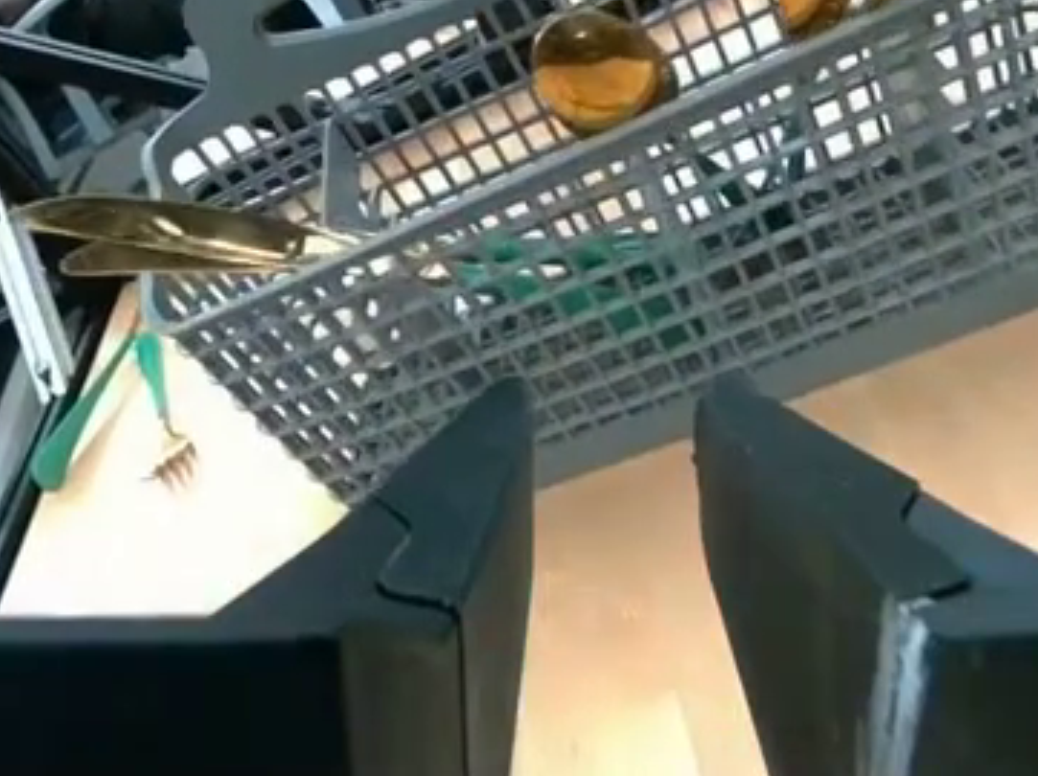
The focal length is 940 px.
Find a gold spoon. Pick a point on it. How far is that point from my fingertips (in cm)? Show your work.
Where the fingertips would meet: pixel (613, 425), depth: about 10.9 cm
Gold spoon: pixel (605, 81), depth: about 26.1 cm
Ahead = object depth - fingertip depth = 26.1 - 10.9 = 15.2 cm
Right of the fingertips: about 1.3 cm
Down from the fingertips: about -7.0 cm
Distance = sqrt(ahead^2 + right^2 + down^2) = sqrt(15.2^2 + 1.3^2 + (-7.0)^2) = 16.8 cm
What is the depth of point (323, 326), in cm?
30.2
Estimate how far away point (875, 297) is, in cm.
31.3
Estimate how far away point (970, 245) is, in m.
0.30
